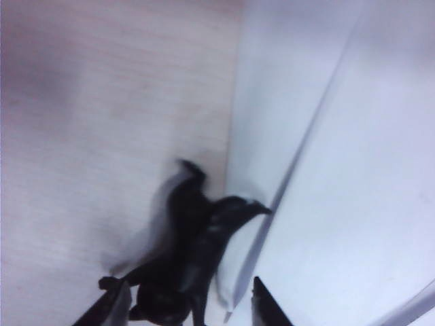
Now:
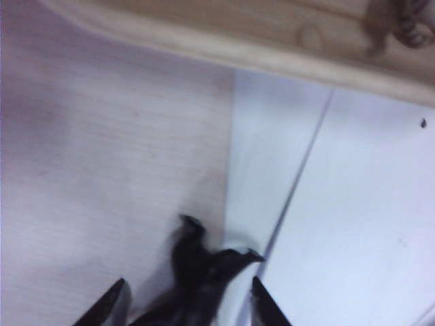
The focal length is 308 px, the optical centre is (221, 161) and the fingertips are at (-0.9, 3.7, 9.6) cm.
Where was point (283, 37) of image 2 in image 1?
out of view
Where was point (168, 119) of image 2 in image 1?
[166, 41]
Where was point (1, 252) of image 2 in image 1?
out of view
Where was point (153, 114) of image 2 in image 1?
[150, 34]
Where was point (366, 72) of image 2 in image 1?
out of view
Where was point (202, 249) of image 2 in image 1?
[202, 197]
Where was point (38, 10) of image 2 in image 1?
out of view
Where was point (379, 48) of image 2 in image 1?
out of view
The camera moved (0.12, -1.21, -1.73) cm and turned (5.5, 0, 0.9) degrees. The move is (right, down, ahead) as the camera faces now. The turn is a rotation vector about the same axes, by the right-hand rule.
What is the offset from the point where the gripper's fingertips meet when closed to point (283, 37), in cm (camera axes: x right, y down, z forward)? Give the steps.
Match in image 1: out of view, so can't triangulate
Depth ~ 11.0 cm
Right of the camera = (x - centre x) * depth / focal length = (283 - 221) * 11.0 / 308 = 2.2 cm
Down from the camera = (y - centre y) * depth / focal length = (37 - 161) * 11.0 / 308 = -4.4 cm
Offset = (right, down, depth) - fingertips = (2.2, -4.4, 11.0) - (-0.9, 3.7, 9.6) = (3.1, -8.1, 1.4) cm
Between the fingers? no
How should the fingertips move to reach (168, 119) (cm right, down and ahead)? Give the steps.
Match in image 1: (166, 41)
Lens distortion: small
Without the rotation = (166, 41) rotated by (-5.5, 0, -0.9) degrees = (166, 75)
Disparity in y = 75 - 119 = -44 px
Pixels from centre = 75 - 161 = -86 px
Depth = (focal length * move down - pixels from centre * move ahead) / disparity = (308 * (-1.21) - (-86) * (-1.73)) / (-44) = (-372.68 - 148.78) / (-44) = -521.46 / (-44) = 11.9 cm
Right of the camera = (x - centre x) * depth / focal length = (168 - 221) * 11.9 / 308 = -2.0 cm
Down from the camera = (y - centre y) * depth / focal length = (119 - 161) * 11.9 / 308 = -1.6 cm
Offset = (right, down, depth) - fingertips = (-2.0, -1.6, 11.9) - (-0.9, 3.7, 9.6) = (-1.1, -5.3, 2.3) cm
Between the fingers? no
